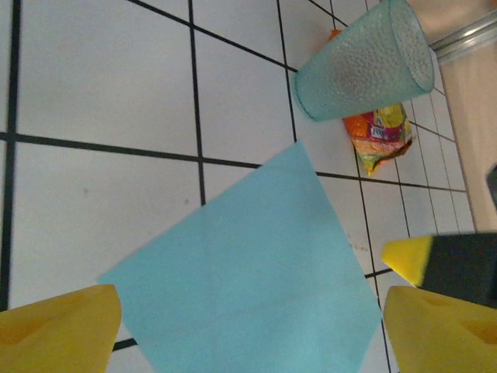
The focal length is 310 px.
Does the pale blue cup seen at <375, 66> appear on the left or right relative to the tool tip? That's right.
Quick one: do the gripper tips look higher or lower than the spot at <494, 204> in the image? The gripper tips are lower in the image.
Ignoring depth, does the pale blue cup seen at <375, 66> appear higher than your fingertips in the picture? Yes.
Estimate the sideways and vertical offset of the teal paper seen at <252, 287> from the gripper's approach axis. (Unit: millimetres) Move 2 mm to the right and 81 mm down.
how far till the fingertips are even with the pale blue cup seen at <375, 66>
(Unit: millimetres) 168 mm ahead.
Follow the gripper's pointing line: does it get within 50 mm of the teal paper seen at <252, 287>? no
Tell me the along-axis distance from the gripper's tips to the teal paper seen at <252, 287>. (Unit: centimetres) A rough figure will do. Close to 9 cm.
